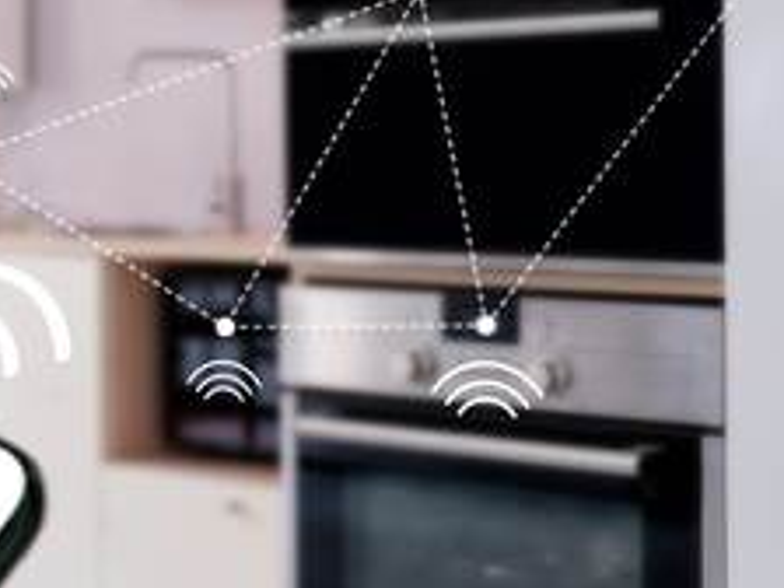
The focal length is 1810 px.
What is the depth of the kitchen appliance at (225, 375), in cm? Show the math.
Edges: (218, 264), (215, 459)
Physical size ≈ 27.2 cm
Apparent size = √((218 − 215)² + (459 − 264)²) = 195 px
Distance from the camera = focal length × physical size ÷ apparent size = 1810 × 27.2 ÷ 195 = 252.5 cm
